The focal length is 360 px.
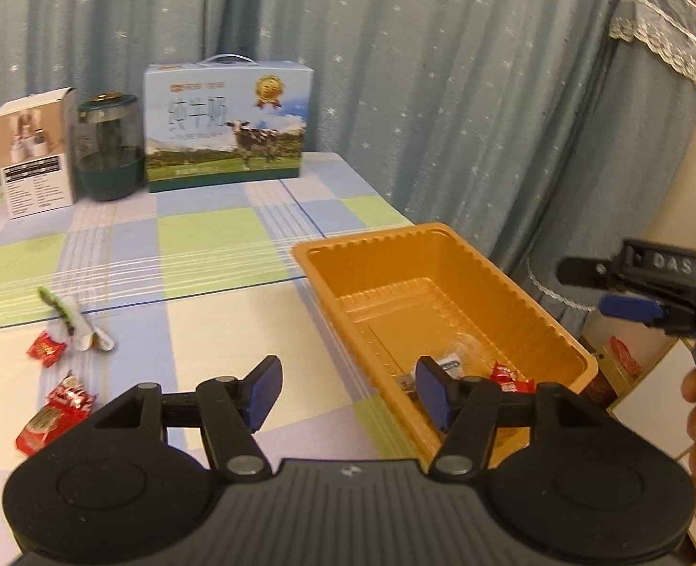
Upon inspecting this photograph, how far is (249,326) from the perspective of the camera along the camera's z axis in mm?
349

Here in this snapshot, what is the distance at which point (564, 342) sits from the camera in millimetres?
314

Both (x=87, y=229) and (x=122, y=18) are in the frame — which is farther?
(x=122, y=18)

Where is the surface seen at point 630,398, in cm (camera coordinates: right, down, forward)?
(109.9, 45.9, 100.6)

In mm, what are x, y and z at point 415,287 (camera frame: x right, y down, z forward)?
(85, 5, 443)

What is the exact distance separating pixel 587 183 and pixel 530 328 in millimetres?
954

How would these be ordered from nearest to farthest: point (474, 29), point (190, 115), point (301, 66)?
point (190, 115) < point (301, 66) < point (474, 29)

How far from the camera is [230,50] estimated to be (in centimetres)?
60.8

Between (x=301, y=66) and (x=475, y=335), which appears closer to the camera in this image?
(x=475, y=335)

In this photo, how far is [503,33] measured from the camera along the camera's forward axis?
0.79 metres

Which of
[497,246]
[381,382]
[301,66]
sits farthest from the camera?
[497,246]

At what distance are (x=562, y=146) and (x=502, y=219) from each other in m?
0.40

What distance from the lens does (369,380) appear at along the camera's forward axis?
32.6 centimetres

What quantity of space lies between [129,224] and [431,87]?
0.84 m

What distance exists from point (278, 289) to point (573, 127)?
127.9cm

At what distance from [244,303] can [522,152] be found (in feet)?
3.42

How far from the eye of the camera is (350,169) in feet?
2.33

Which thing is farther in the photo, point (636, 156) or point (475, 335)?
point (636, 156)

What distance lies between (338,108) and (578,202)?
2.849 ft

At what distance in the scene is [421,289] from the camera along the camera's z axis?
0.44m

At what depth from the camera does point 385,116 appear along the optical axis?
84.2 centimetres

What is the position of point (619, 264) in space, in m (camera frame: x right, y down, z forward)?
(0.150, -0.009, 0.154)

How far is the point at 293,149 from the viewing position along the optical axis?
594mm
